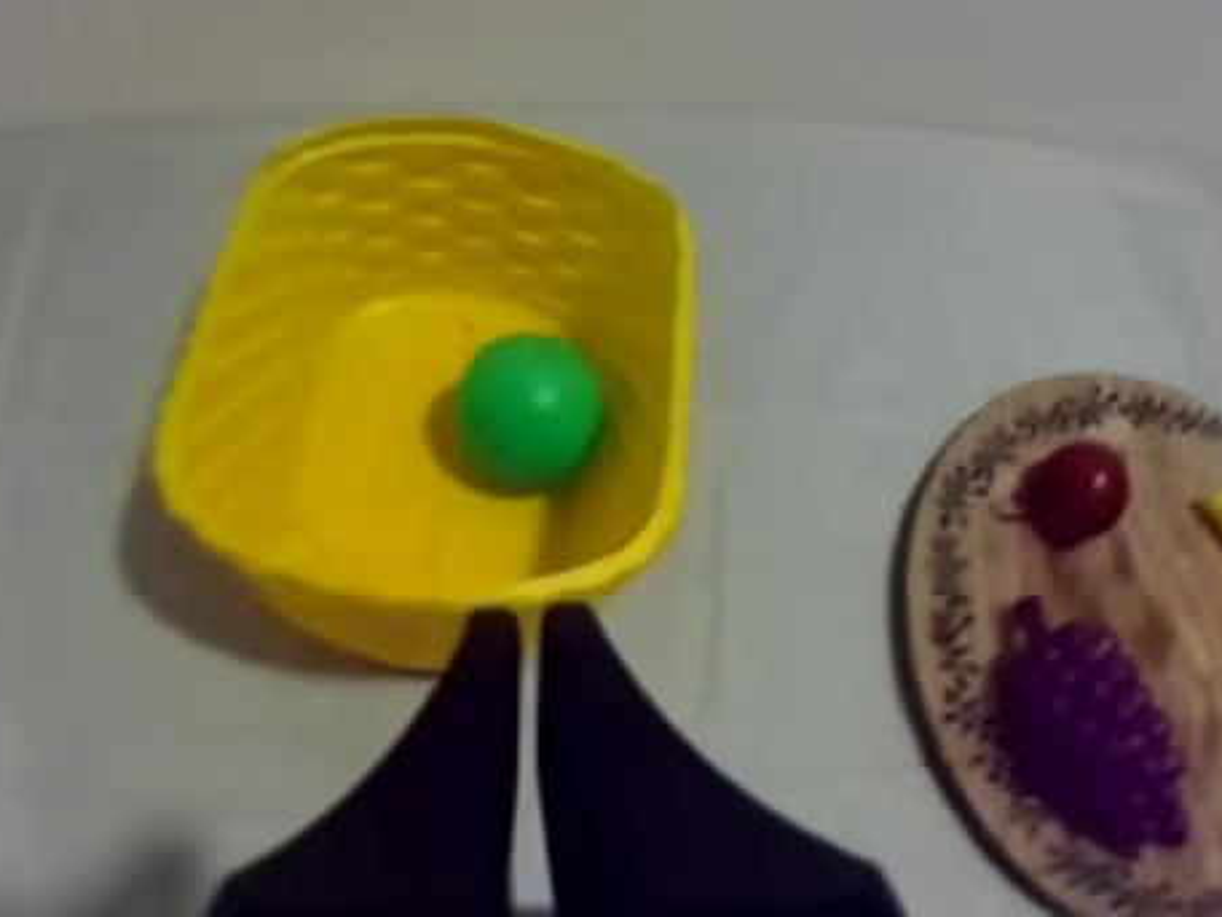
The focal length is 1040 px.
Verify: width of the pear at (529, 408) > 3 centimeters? yep
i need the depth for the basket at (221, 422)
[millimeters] 406 millimeters
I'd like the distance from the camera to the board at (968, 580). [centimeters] 46.6 centimeters
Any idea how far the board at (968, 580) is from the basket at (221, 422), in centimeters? 35.2 centimeters
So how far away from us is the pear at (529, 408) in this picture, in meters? 0.451 meters
